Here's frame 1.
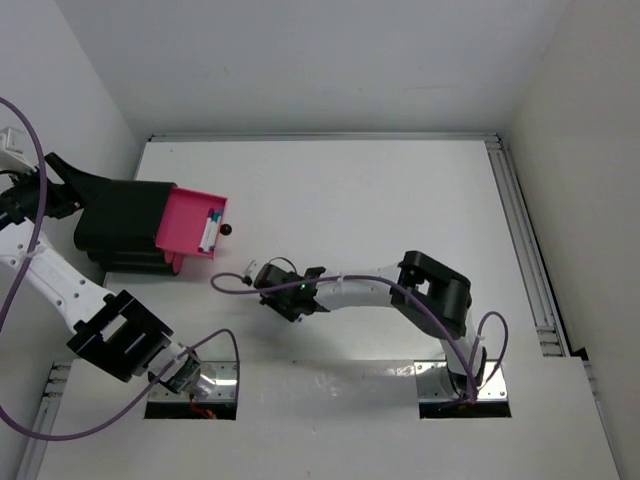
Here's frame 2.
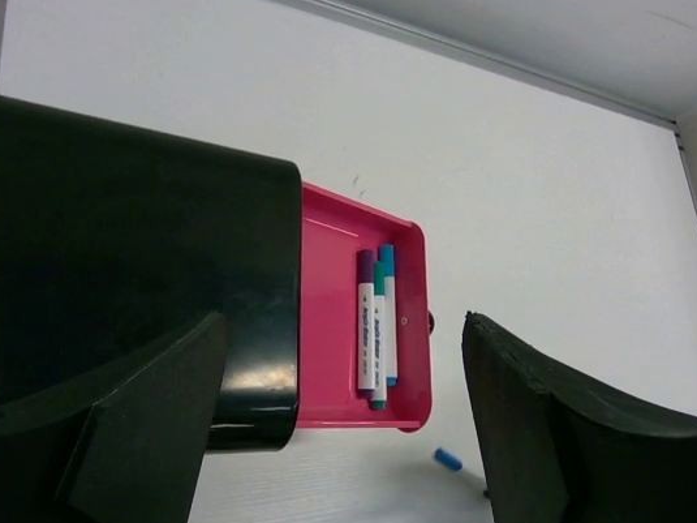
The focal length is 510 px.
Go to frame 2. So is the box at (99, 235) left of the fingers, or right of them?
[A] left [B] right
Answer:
[A]
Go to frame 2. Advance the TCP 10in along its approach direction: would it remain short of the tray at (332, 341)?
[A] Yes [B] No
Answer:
[B]
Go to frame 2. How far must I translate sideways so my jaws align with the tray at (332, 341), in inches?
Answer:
left by 0.6in
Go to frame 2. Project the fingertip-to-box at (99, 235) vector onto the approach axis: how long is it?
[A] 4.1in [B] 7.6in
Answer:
[A]
